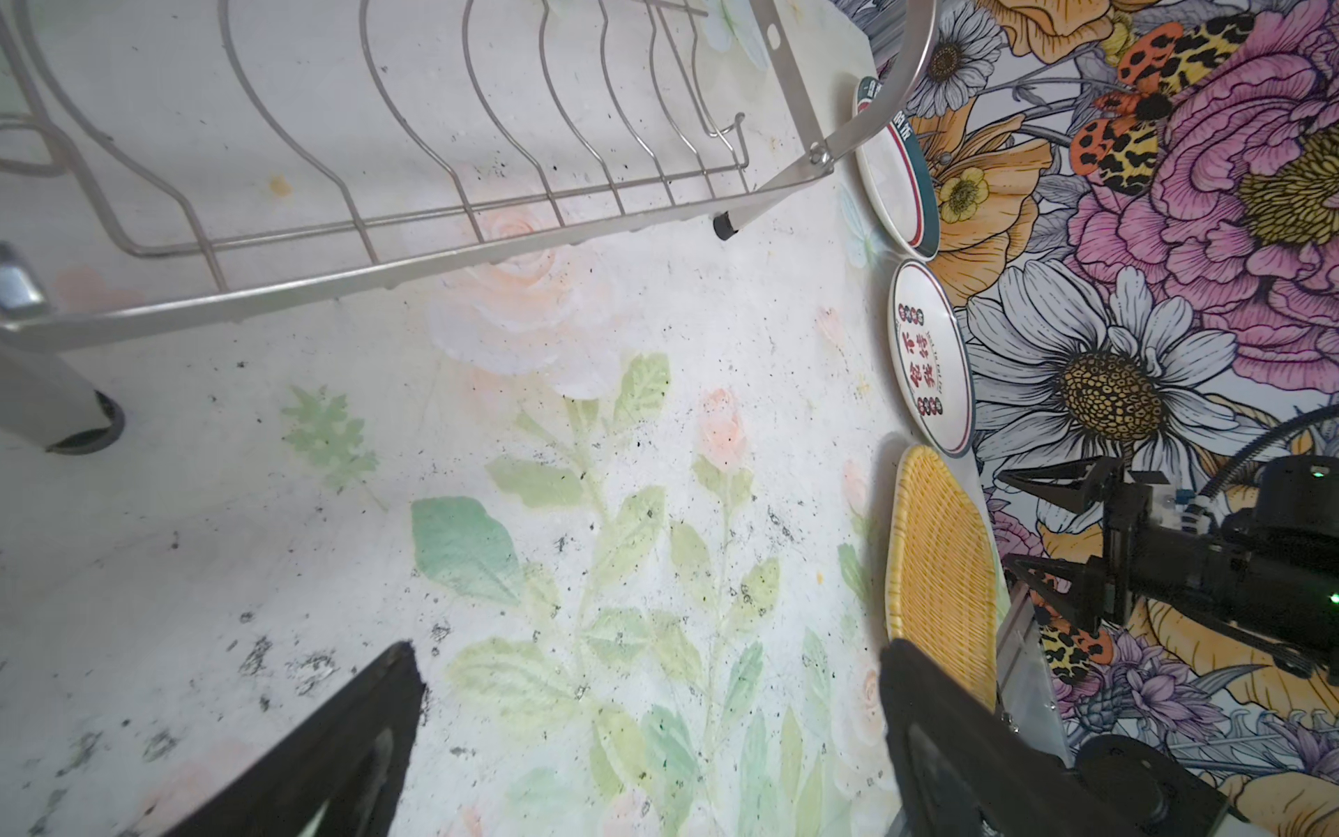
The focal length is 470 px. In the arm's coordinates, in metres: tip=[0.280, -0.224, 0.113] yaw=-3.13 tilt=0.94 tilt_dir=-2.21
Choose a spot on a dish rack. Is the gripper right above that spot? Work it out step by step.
Dish rack: pixel (583, 187)
Spot straight below the gripper: (471, 602)
Error right in the image ≈ 0.044 m
Error up in the image ≈ 0.191 m
Image right, in the arm's axes = (cos(yaw), sin(yaw)) = (cos(-3.13), sin(-3.13)) = (-1.000, -0.012)
Image up, in the arm's axes = (-sin(yaw), cos(yaw)) = (0.012, -1.000)
Move = error right · image right + error up · image up = 0.044 · (-1.000, -0.012) + 0.191 · (0.012, -1.000) = (-0.042, -0.192) m
Target = tip + move = (0.280, -0.224) + (-0.042, -0.192) = (0.238, -0.416) m
Length of the move = √((-0.042)² + (-0.192)²) = 0.197 m
Lined up (within 0.02 m)? 0.197 ≥ 0.02, so no
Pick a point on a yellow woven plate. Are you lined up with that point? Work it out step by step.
Yellow woven plate: pixel (941, 559)
Spot straight below the gripper: (471, 602)
Error right in the image ≈ 0.422 m
Error up in the image ≈ -0.006 m (measured in the arm's xy plane; from this camera angle, the point appears above the landing spot)
Image right, in the arm's axes = (cos(yaw), sin(yaw)) = (cos(-3.13), sin(-3.13)) = (-1.000, -0.012)
Image up, in the arm's axes = (-sin(yaw), cos(yaw)) = (0.012, -1.000)
Move = error right · image right + error up · image up = 0.422 · (-1.000, -0.012) + (-0.006) · (0.012, -1.000) = (-0.422, 0.001) m
Target = tip + move = (0.280, -0.224) + (-0.422, 0.001) = (-0.142, -0.223) m
Length of the move = √((-0.422)² + 0.001²) = 0.422 m
Lined up (within 0.02 m)? 0.422 ≥ 0.02, so no
